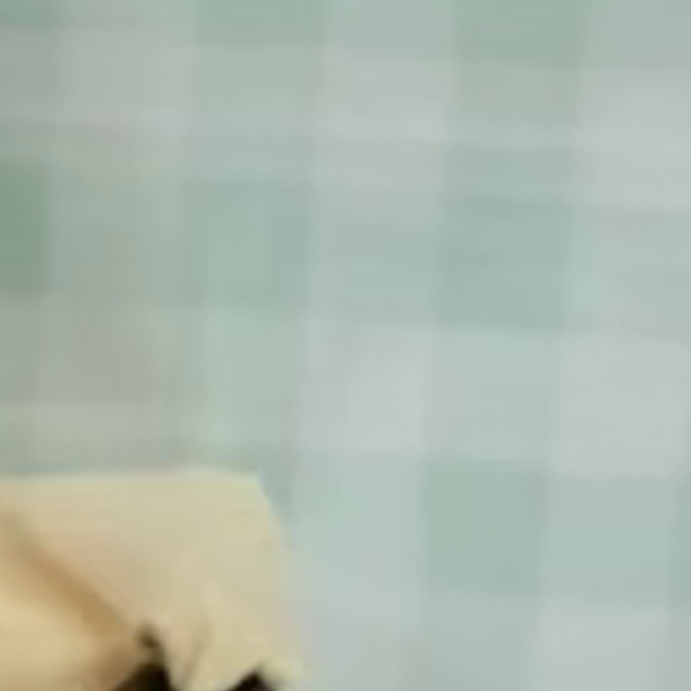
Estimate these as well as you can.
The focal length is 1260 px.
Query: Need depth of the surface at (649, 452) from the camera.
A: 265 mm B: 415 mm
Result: B
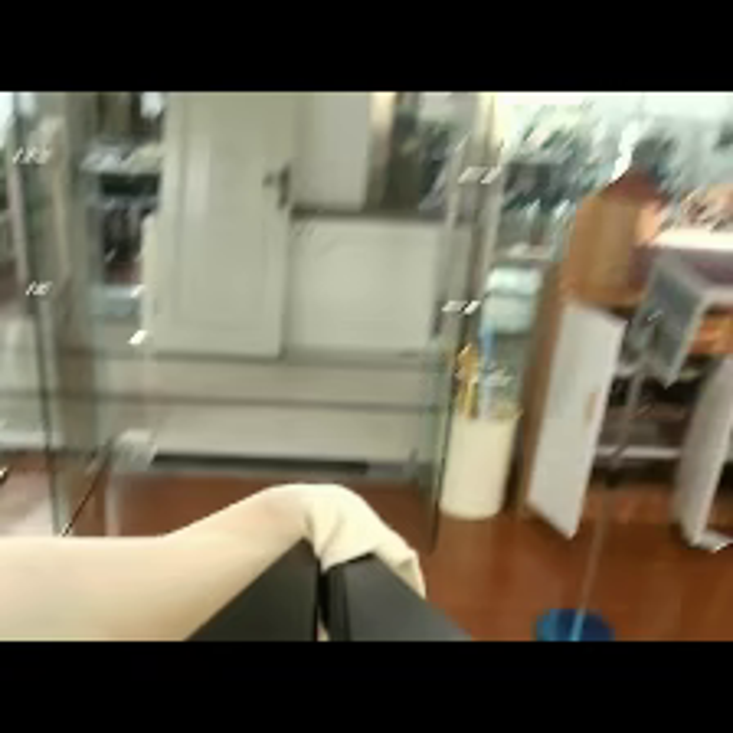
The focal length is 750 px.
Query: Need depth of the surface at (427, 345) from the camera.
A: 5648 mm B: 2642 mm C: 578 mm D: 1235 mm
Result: B
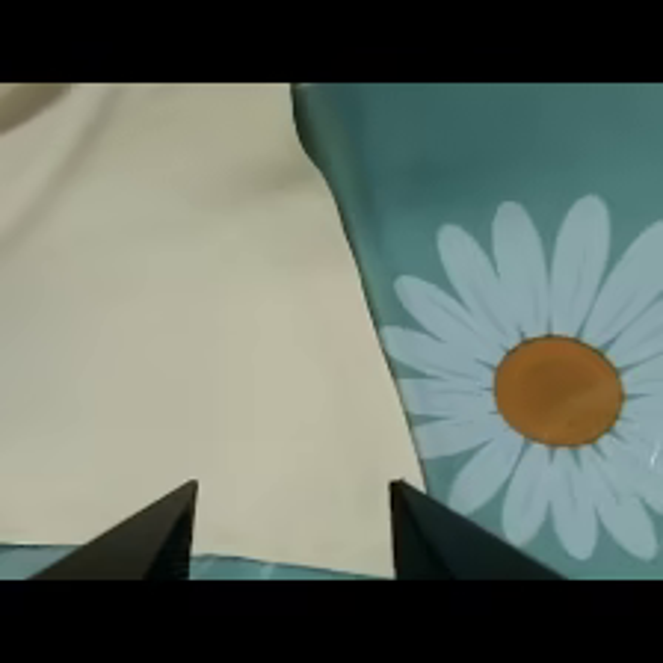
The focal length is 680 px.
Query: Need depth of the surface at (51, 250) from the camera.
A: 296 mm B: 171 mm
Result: A
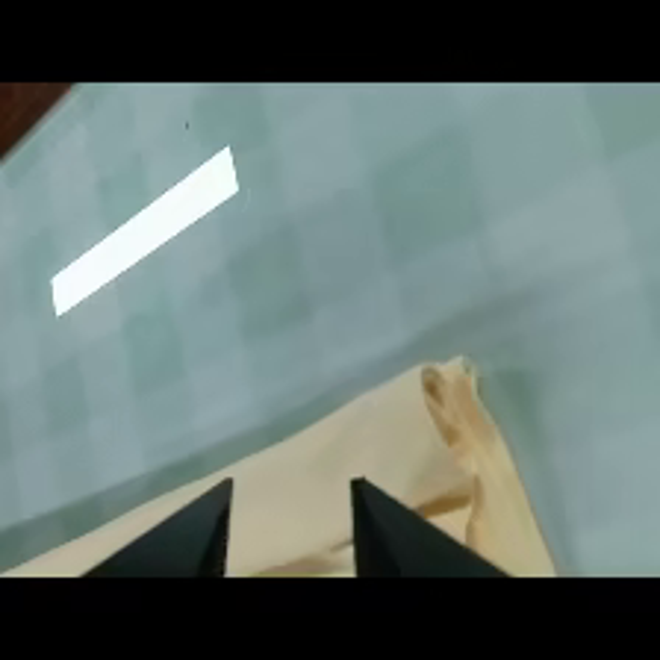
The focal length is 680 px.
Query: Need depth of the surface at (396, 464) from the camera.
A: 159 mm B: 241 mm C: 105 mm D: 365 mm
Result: B
